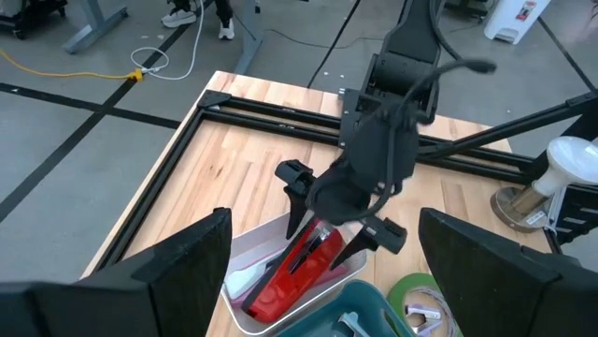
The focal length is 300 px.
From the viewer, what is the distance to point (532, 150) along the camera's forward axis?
6.219 ft

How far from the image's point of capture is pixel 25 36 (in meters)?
2.26

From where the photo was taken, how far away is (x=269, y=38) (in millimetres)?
2643

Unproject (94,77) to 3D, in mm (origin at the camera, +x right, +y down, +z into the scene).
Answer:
(-1419, -646, 2054)

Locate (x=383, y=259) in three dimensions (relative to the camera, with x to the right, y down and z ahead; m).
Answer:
(0.138, 0.148, 0.507)

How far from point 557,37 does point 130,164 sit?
4.39 m

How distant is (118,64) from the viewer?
218.1 cm

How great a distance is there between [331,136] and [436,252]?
0.58m

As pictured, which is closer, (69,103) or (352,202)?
(352,202)

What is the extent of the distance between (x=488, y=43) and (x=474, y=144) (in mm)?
3240

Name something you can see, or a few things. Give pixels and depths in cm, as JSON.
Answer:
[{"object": "stapler", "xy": [294, 267], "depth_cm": 40.4}]

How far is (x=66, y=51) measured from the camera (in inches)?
85.67

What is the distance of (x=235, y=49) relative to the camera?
2.48 meters

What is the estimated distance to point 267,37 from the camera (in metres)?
2.65

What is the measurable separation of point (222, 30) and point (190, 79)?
61.8cm

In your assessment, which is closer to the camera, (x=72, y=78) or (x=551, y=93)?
(x=72, y=78)

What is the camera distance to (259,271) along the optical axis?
42.4 centimetres

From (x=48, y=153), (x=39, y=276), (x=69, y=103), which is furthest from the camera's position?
(x=69, y=103)
